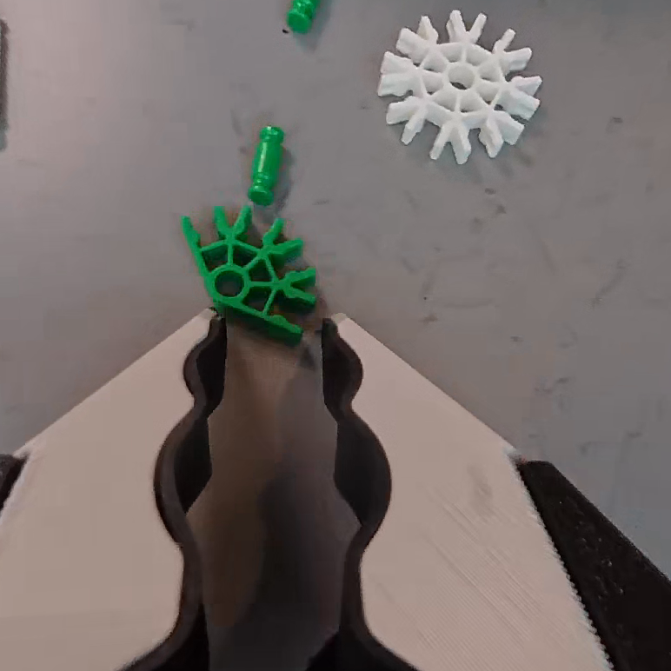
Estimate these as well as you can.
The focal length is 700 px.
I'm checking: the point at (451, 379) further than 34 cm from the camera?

no

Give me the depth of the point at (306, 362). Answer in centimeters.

15.6 cm

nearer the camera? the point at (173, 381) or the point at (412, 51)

the point at (173, 381)

